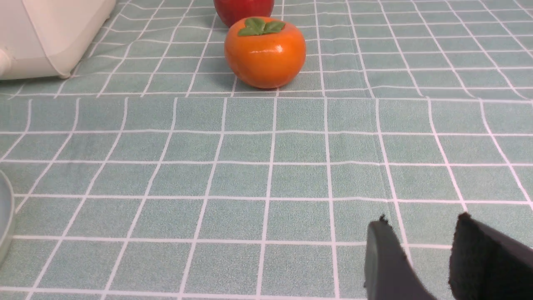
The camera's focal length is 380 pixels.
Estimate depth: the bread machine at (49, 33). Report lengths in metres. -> Roughly 0.38 metres.
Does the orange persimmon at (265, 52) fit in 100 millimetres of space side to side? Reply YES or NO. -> YES
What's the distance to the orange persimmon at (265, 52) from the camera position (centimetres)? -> Close to 36 centimetres.
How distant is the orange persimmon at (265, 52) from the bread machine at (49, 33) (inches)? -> Around 9 inches.
